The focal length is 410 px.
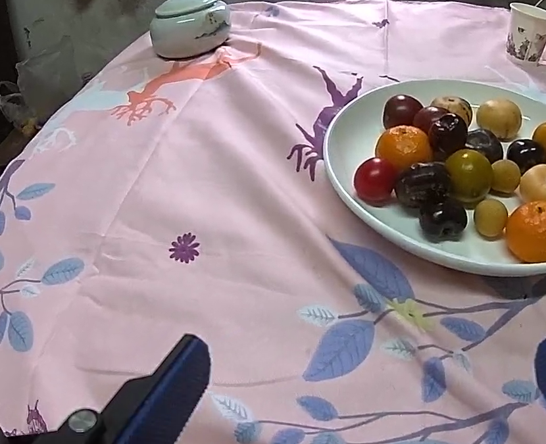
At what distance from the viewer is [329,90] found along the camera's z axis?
44.8 centimetres

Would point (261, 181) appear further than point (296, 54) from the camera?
No

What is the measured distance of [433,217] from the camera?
25.1 centimetres

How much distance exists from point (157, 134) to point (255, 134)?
0.382ft

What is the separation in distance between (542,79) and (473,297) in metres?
0.379

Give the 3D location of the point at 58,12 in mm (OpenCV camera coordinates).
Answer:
(-867, -765, 1237)

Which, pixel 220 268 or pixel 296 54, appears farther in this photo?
pixel 296 54

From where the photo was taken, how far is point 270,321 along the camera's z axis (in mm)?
247

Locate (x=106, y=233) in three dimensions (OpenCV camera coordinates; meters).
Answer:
(-0.146, 0.009, 0.330)

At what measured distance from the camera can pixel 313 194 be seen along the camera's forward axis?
0.322m

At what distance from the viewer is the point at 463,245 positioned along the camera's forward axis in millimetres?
257

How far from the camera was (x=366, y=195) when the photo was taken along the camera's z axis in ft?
0.941

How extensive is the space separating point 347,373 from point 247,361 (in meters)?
0.058

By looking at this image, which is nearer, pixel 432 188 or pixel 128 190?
pixel 432 188

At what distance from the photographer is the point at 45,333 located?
0.260m

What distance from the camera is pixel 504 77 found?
1.450 ft

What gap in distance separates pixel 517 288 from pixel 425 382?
3.78 inches
